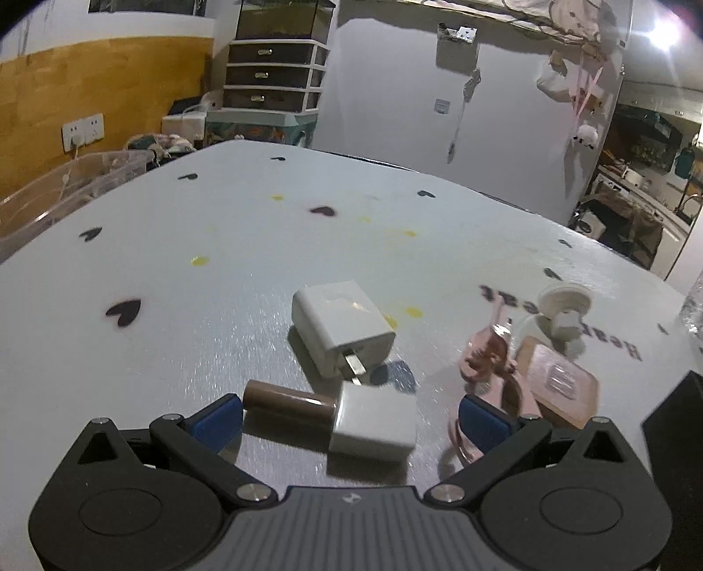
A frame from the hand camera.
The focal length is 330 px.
Turning the picture a quarter turn counterclockwise, is the white suction hook then below or above the brown cylinder at (288, 400)?
Answer:
above
In the image, which direction should the white suction hook be nudged to increase its distance from the brown cylinder at (288, 400), right or left?
Answer:
right
Suppose you tipped the photo onto its side so its top edge faced right. Which of the white suction hook or the brown cylinder at (288, 400) would sit nearer the left edge?
Answer:
the brown cylinder
Suppose the image is mirrored top-to-bottom; is the white suction hook then positioned higher in it than the brown cylinder at (288, 400)?
Answer:
no
